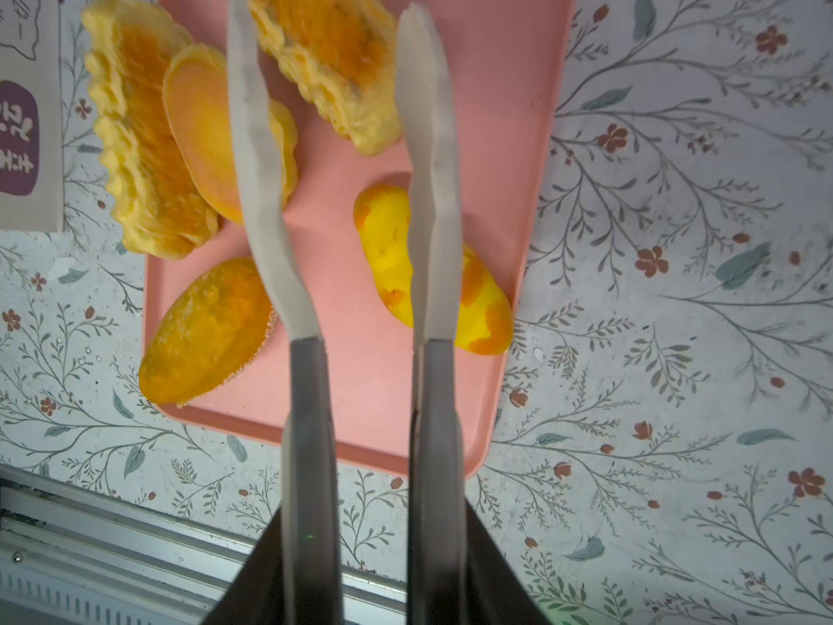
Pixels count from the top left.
Ignoring sideways offset, the speckled yellow bread at (329, 40) is ahead of the fingertips along the gripper's pointing direction by 17.1 centimetres.
The remaining forward travel before the fingers are even with the pink tray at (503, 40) is 19.9 centimetres.
The gripper is lined up with the speckled yellow bread at (329, 40) once it moves 2.3 centimetres left and 12.2 centimetres up.
Looking through the wrist camera, the vertical separation between the gripper's forward line and the pink tray is 12.7 centimetres up.
The forward offset of the ragged orange pastry at (215, 328) from the gripper's fingertips along the gripper's pointing direction is 12.2 centimetres.
